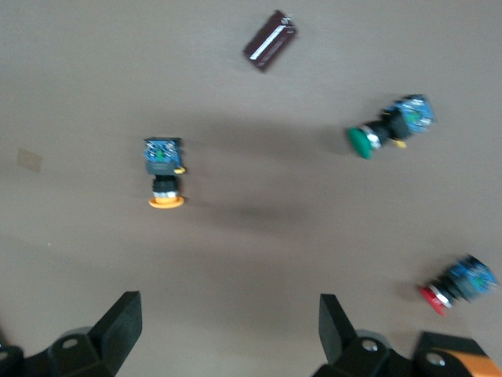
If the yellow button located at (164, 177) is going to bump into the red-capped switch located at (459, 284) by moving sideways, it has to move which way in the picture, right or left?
Right.

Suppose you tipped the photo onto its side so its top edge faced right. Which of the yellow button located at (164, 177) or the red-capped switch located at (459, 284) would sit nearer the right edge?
The yellow button.

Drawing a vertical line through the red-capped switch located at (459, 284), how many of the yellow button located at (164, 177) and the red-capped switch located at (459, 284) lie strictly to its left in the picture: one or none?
One.

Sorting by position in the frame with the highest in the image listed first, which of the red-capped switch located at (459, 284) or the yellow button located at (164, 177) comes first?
The yellow button.

